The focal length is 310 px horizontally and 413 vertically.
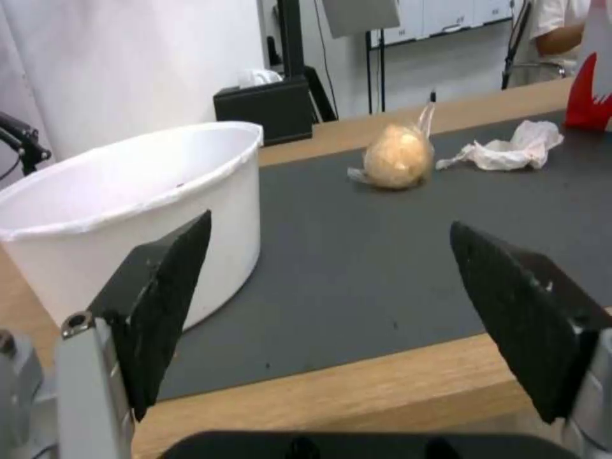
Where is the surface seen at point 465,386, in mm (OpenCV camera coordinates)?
(97, 70, 184)

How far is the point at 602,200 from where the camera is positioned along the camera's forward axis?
1.017 feet

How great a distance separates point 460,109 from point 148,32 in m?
0.720

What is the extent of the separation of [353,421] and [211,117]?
2.323 feet

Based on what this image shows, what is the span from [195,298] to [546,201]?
35.6cm

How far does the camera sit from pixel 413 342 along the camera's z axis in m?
0.210

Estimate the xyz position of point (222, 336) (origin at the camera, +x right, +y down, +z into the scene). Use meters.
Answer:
(-0.063, 0.062, 0.238)

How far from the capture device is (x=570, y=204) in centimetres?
31.4

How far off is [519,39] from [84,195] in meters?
2.357

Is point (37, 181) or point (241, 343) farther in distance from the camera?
point (37, 181)

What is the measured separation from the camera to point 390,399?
0.604 ft

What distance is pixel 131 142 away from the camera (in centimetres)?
36.9

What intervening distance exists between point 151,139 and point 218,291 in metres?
0.209

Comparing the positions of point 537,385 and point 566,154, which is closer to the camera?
point 537,385

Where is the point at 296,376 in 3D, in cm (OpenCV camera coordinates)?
(-0.5, 7.3, 20.5)

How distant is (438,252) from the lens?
28.2 cm

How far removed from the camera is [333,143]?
0.619 metres

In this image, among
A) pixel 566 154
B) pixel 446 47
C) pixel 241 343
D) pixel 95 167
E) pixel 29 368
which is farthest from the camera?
pixel 446 47

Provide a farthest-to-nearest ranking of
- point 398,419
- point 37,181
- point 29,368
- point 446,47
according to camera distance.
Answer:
point 446,47 → point 37,181 → point 398,419 → point 29,368

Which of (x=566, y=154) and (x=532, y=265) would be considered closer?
(x=532, y=265)

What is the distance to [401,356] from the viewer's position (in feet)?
0.669

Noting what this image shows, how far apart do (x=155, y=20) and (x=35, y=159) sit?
33.0 cm

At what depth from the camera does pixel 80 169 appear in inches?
13.09
